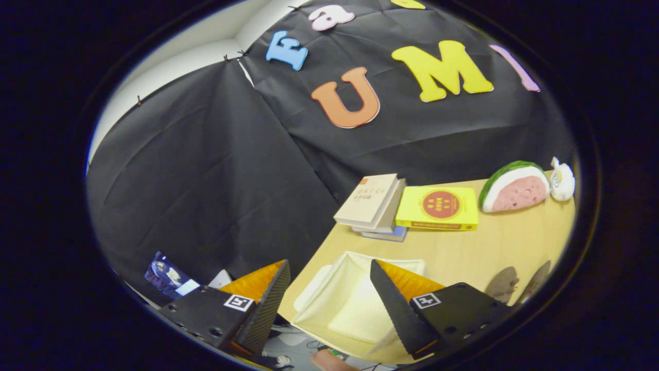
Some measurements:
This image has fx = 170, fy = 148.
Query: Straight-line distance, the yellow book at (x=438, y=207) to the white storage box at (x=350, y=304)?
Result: It comes to 42.3cm.
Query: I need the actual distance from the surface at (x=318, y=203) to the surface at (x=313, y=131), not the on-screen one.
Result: It's about 51.3cm.
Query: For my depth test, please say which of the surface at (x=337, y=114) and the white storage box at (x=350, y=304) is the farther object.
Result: The surface at (x=337, y=114) is further away.
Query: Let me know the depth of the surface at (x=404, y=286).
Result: Looks like 8.7cm.
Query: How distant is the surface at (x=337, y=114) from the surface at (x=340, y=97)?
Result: 10.9cm or so.
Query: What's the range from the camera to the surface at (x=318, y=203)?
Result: It's about 106.1cm away.
